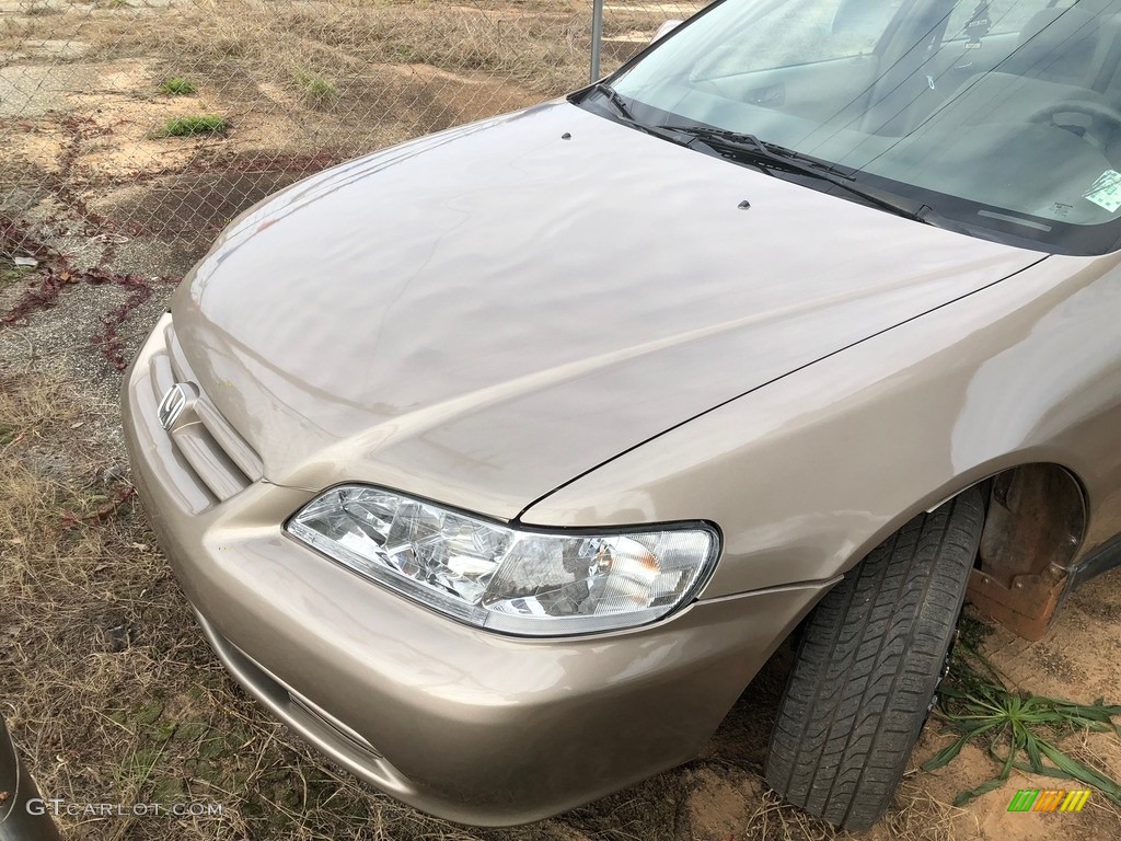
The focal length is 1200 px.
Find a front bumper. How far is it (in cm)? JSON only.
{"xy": [437, 664], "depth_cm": 144.3}
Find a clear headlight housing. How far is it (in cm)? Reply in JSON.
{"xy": [509, 563], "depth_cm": 146.9}
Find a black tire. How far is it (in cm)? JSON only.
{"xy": [874, 669], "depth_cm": 164.5}
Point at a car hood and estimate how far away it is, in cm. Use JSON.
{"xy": [535, 304], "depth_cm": 174.2}
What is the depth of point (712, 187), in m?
1.982
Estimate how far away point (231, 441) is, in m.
1.695
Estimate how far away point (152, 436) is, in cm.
182.7
